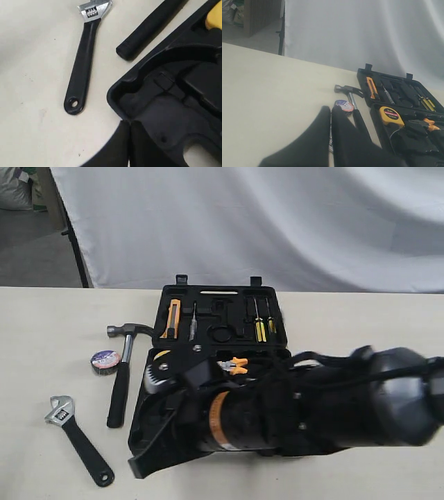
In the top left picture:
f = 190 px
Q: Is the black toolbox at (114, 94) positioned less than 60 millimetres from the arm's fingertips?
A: No
